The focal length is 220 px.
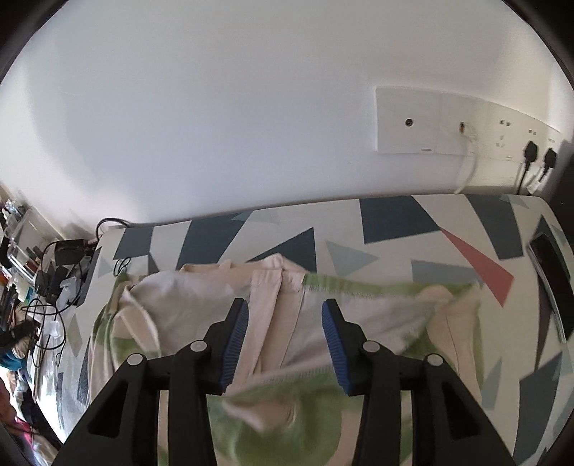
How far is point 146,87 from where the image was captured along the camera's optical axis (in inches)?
6.83

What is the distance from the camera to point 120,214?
0.358m

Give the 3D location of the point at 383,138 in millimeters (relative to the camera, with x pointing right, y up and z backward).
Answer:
(117, 129, -220)

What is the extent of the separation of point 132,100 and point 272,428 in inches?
15.27

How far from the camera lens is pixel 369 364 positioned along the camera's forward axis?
0.068m

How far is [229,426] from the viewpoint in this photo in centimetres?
14.3

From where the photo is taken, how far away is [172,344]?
207 mm

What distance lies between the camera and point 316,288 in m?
0.219

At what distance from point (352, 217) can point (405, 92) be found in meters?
0.170

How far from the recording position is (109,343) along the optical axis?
19.8cm

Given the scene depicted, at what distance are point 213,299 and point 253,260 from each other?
6.6 cm

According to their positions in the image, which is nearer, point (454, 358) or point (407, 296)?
point (454, 358)

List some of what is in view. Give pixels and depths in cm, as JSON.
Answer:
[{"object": "garment", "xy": [273, 298], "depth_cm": 22.6}, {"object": "bedsheet", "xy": [395, 222], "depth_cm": 24.9}]

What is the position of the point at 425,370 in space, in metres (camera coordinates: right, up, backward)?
(0.051, -0.045, -0.059)

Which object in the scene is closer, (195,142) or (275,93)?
(275,93)

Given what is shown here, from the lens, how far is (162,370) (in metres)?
0.065

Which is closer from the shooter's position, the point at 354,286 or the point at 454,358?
the point at 454,358

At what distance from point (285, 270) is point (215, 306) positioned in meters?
0.090
